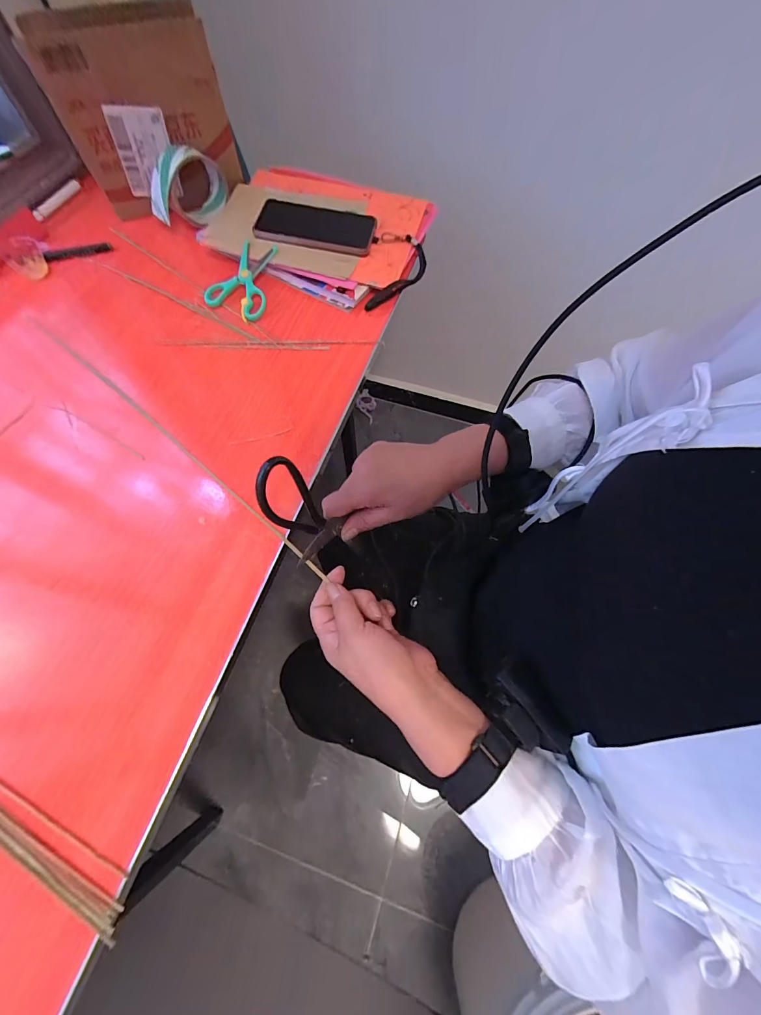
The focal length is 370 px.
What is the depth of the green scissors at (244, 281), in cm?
49.5
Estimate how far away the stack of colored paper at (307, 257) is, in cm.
54.7
